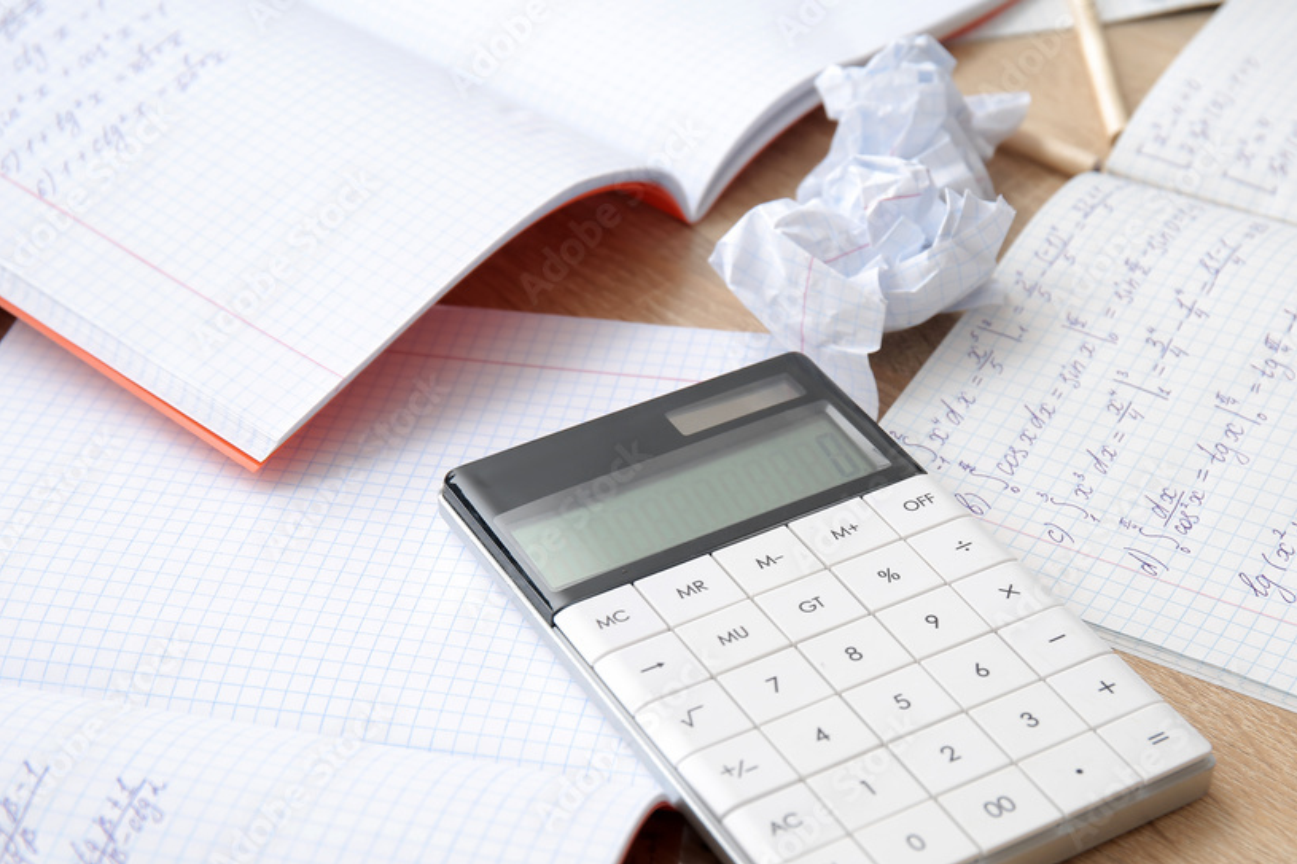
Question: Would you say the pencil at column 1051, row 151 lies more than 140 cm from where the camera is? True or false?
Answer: false

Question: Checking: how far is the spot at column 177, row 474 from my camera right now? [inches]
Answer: 18.7

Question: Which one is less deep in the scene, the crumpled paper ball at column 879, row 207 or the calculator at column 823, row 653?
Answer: calculator

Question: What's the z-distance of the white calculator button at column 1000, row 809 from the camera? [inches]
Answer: 14.8

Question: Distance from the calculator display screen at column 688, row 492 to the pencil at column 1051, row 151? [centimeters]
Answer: 21.0

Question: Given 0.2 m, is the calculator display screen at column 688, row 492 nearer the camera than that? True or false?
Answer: false

